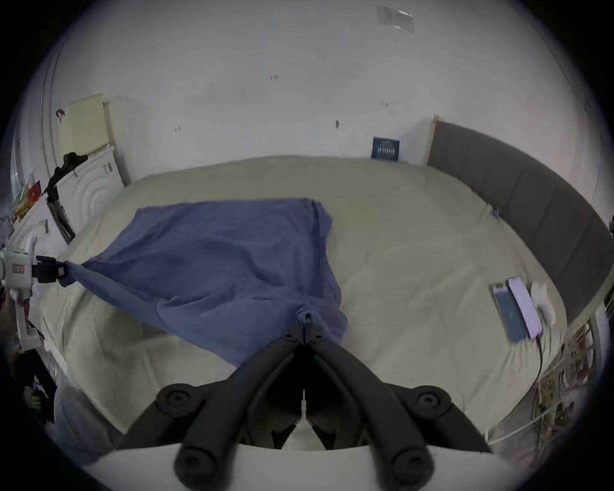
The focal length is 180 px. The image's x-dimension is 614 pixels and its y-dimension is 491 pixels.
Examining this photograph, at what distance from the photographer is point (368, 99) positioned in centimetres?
76.0

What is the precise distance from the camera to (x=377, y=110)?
80.0 cm

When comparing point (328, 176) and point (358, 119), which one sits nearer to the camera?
point (328, 176)

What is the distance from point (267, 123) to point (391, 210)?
85.4cm

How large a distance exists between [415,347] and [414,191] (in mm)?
526

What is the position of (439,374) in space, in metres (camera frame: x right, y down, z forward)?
(0.178, 0.173, 0.160)

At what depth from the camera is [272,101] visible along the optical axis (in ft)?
2.542

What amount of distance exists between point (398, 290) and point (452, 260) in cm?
17.2

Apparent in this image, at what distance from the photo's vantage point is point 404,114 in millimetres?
794

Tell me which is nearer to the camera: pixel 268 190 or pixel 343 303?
pixel 343 303

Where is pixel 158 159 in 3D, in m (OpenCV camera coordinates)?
(-1.053, -0.615, 0.907)

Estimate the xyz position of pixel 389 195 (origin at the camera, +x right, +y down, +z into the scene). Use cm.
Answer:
(25.6, -15.8, 51.4)

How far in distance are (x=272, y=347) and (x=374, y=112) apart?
45.85 inches

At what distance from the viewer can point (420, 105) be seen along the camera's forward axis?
73.9cm

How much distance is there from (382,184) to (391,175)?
0.469ft

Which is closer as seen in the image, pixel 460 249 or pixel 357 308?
pixel 357 308

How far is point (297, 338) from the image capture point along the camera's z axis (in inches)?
3.55

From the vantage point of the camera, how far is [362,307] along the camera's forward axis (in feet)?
0.818

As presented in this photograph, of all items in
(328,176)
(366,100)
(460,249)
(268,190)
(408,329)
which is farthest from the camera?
(366,100)

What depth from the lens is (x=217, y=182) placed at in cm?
62.9

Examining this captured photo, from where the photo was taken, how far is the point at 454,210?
450 millimetres

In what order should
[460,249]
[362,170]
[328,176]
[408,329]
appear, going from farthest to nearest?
[362,170] → [328,176] → [460,249] → [408,329]

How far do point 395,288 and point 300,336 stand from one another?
9.14 inches
